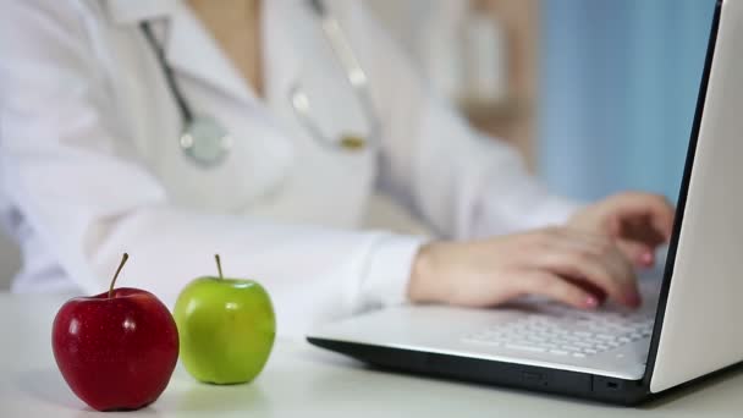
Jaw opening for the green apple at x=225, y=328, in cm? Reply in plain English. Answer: Roughly 6.4cm.
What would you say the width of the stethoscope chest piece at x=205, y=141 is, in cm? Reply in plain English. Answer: Roughly 4.3cm.
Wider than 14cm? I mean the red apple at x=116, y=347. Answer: No.
